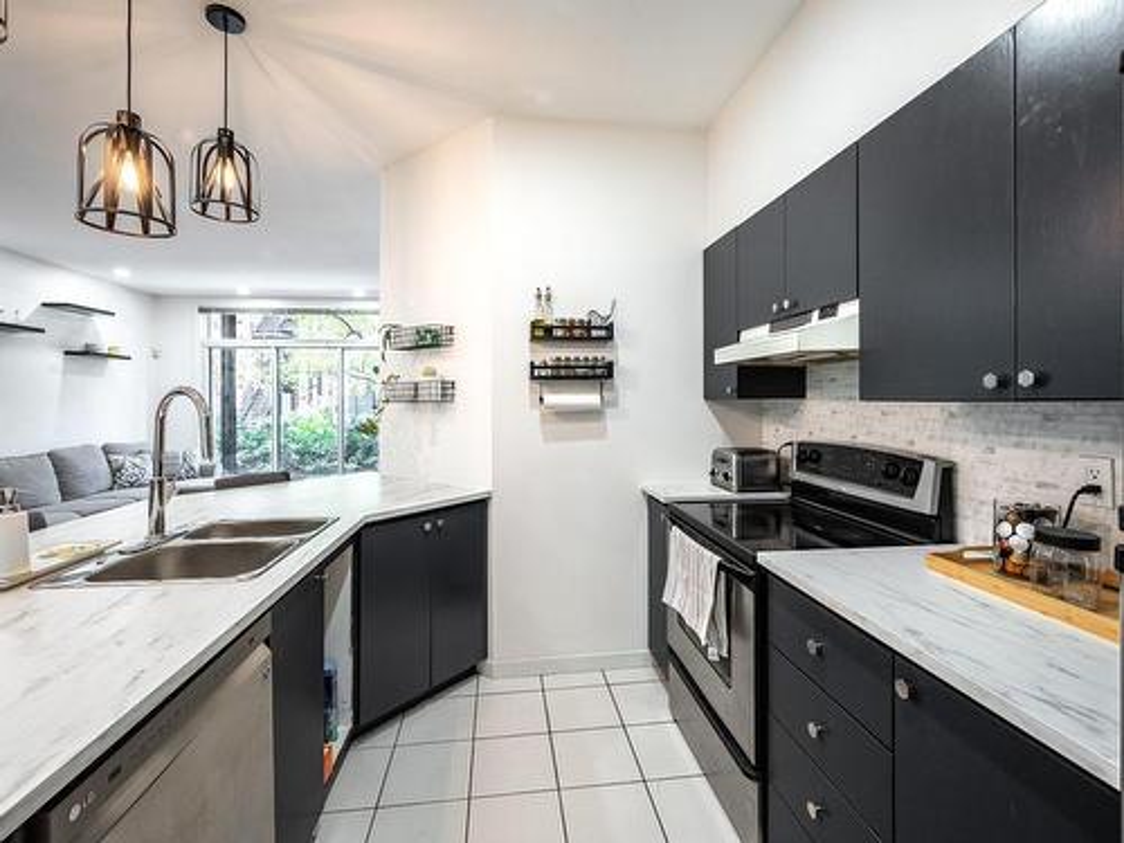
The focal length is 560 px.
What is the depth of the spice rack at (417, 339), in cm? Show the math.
Opposite edges: (381, 338), (455, 337)
Physical size ≈ 37.8 cm
Size in pixels = √((455 − 381)² + (338 − 337)²) = 74 px
Depth = focal length × physical size ÷ size in pixels = 560 × 37.8 ÷ 74 = 286.1 cm
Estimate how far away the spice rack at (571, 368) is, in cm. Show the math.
Opposite edges: (529, 368), (614, 368)
Physical size ≈ 40.6 cm
Size in pixels = 614 − 529 = 85 px
Depth = focal length × physical size ÷ size in pixels = 560 × 40.6 ÷ 85 = 267.5 cm
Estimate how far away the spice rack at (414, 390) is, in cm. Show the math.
Opposite edges: (381, 390), (455, 390)
Physical size ≈ 38.5 cm
Size in pixels = 455 − 381 = 74 px
Depth = focal length × physical size ÷ size in pixels = 560 × 38.5 ÷ 74 = 291.4 cm
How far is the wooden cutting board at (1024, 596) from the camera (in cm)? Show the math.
Opposite edges: (927, 554), (1120, 629)
Physical size ≈ 40.8 cm
Size in pixels = √((1120 − 927)² + (629 − 554)²) = 207 px
Depth = focal length × physical size ÷ size in pixels = 560 × 40.8 ÷ 207 = 110.4 cm
